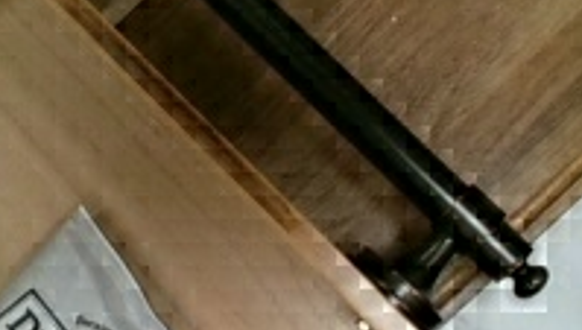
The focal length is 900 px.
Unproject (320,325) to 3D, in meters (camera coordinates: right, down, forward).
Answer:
(0.014, 0.076, 0.424)

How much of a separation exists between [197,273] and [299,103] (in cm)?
9.9

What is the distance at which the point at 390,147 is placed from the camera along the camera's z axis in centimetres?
37.8

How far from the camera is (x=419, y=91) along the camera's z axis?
1.483 ft

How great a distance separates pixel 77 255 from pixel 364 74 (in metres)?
0.166

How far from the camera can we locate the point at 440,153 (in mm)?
448

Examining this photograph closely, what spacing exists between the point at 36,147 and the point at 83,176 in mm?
28

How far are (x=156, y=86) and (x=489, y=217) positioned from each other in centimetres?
14.6

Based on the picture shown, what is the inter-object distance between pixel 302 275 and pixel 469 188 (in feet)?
0.311

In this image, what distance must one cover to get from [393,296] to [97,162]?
0.167 m

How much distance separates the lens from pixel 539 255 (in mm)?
456

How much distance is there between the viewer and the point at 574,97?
0.446m

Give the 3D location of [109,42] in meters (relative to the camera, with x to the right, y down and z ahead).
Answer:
(-0.073, -0.050, 0.363)

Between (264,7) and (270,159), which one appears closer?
(264,7)

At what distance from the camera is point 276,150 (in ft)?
1.485

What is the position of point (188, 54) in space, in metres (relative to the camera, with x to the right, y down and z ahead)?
(-0.052, -0.057, 0.460)

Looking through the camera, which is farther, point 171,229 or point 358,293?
point 171,229

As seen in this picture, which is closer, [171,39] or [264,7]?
[264,7]

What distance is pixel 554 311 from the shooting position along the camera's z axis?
0.455 metres

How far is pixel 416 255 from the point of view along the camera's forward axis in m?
0.370

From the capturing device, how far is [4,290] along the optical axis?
0.413 meters
